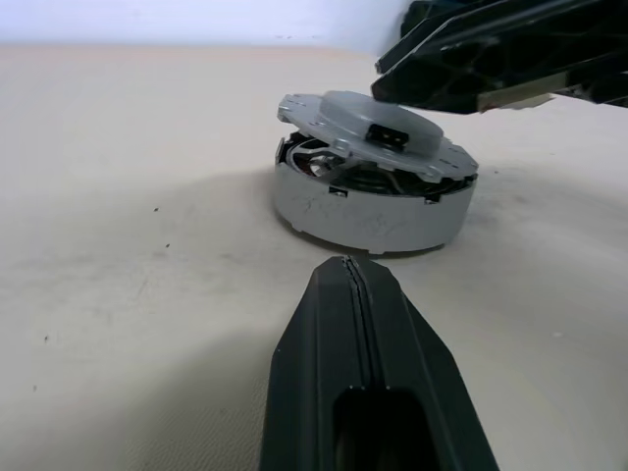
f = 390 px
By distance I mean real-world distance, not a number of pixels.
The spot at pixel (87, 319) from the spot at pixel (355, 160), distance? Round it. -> Roughly 4 in.
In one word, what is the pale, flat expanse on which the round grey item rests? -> Surface
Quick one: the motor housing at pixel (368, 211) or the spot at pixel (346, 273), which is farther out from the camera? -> The motor housing at pixel (368, 211).
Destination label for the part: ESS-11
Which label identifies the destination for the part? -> ESS-11
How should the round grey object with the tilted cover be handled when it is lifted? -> Grip the lower body, not the loose cover
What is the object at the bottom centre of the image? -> A black gripper finger
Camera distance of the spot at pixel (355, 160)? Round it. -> Roughly 5 in.
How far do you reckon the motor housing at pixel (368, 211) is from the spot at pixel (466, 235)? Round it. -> Roughly 2 in.
